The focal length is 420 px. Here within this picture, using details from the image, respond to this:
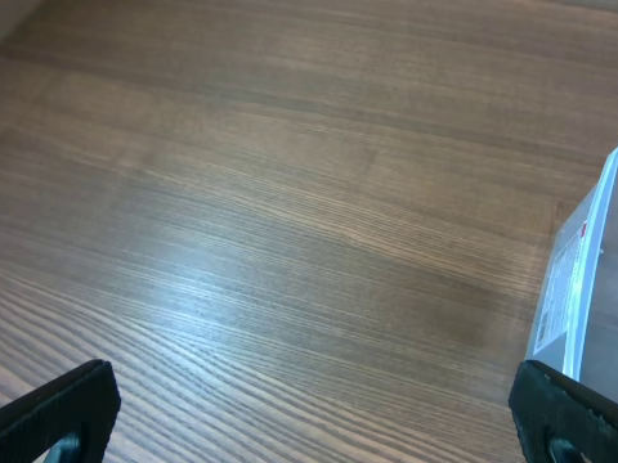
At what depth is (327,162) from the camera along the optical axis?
389 millimetres

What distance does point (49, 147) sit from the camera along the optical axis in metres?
0.419

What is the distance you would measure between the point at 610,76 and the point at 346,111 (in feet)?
0.907

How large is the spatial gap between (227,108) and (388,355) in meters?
0.287

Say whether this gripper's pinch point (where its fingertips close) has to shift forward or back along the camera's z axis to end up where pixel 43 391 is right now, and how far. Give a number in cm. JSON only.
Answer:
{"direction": "back", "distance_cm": 2.0}

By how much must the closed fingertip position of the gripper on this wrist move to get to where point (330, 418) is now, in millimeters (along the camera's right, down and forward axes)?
(13, 95, 191)

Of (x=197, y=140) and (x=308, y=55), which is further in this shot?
(x=308, y=55)

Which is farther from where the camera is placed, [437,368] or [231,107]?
[231,107]

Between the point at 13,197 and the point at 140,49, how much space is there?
0.216 m

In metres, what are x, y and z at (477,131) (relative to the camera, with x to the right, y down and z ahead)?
(0.161, -0.096, 0.396)

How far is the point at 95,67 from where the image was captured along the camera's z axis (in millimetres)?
473

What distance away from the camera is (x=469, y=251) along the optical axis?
1.108ft

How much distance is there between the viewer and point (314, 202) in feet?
1.210

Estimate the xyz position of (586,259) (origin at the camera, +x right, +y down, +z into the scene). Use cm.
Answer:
(15.2, 1.5, 22.3)

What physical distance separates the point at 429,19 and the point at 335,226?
294mm

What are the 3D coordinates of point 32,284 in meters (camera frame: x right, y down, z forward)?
(-0.228, 0.044, 0.348)

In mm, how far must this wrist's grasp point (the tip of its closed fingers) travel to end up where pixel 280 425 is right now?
216

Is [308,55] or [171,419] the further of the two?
[308,55]

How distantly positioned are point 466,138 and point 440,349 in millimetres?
203

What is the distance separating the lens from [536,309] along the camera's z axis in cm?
31.2

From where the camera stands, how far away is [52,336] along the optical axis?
1.071ft

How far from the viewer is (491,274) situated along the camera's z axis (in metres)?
0.327

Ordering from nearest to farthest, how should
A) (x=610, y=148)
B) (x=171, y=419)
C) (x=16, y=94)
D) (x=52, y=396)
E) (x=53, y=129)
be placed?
(x=52, y=396) → (x=171, y=419) → (x=610, y=148) → (x=53, y=129) → (x=16, y=94)

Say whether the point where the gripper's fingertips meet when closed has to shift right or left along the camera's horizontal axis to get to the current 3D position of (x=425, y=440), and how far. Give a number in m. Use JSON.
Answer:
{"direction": "right", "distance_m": 0.077}

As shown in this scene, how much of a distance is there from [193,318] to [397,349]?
15.6 cm

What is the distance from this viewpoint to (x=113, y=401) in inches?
3.72

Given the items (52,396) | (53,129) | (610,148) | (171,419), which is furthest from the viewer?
(53,129)
